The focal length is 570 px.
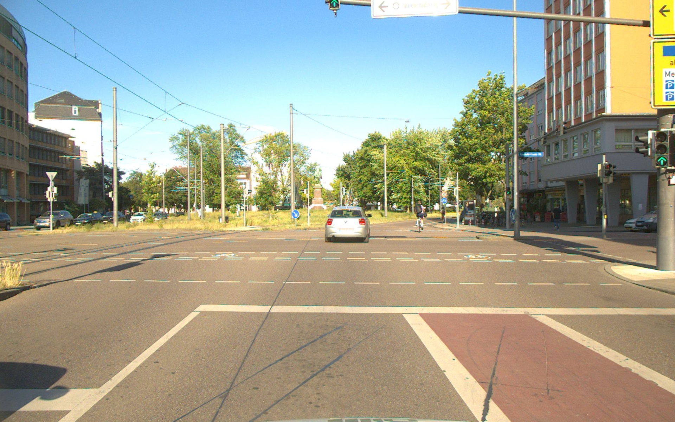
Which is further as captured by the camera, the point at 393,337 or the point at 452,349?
the point at 393,337

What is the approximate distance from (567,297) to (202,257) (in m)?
10.2

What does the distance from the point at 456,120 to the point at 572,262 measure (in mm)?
50318

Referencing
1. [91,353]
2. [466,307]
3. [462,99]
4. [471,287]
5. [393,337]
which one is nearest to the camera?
[91,353]

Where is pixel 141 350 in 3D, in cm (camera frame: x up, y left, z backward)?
(-143, 212, -598)

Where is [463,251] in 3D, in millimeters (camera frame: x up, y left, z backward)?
(-1349, -3936, -18469)

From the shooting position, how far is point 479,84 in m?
54.9

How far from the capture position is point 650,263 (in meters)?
14.5

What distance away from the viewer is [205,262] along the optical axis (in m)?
15.0

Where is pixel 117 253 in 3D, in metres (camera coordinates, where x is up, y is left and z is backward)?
(-1.42, 7.35, -18.50)

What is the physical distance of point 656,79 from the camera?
517 inches

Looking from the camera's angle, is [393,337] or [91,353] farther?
[393,337]

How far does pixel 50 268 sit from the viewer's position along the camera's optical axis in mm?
13626

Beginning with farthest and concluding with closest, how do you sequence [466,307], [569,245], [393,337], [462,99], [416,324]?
1. [462,99]
2. [569,245]
3. [466,307]
4. [416,324]
5. [393,337]

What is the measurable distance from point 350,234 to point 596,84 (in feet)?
107

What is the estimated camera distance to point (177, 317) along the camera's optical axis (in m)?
7.72

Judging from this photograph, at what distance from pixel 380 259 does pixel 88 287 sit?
7.79 meters

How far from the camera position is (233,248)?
63.3 feet

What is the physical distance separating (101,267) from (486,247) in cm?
1253

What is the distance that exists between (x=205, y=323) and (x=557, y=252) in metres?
13.9

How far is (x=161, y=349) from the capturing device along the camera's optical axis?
19.7 ft

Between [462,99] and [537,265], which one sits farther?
[462,99]

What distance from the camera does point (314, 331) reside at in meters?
6.94
